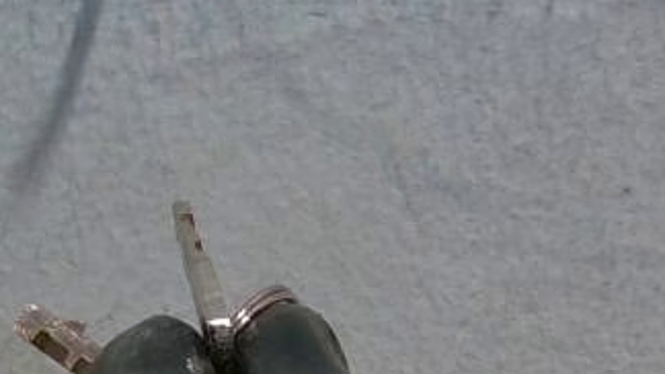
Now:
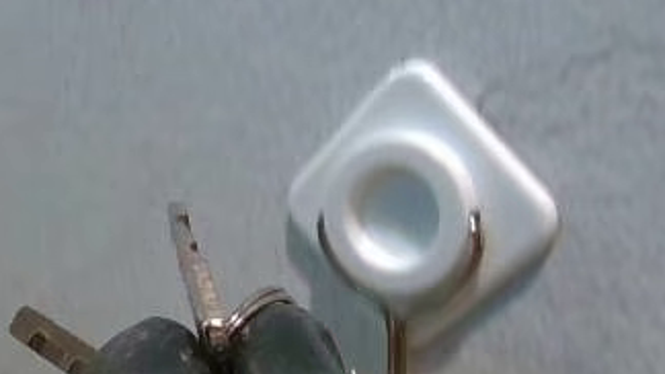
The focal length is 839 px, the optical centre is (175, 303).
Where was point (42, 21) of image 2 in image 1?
out of view
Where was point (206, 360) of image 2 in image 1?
on the gripper
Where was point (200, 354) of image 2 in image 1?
on the gripper
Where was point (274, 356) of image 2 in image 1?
on the gripper
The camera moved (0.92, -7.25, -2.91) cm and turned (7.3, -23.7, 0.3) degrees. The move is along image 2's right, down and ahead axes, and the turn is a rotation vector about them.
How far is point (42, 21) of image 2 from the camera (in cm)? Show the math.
In image 1: out of view, so can't triangulate
Estimated depth: about 20.9 cm
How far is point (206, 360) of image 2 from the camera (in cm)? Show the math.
In image 1: it moves with the camera, so can't triangulate
Estimated depth: about 9.2 cm
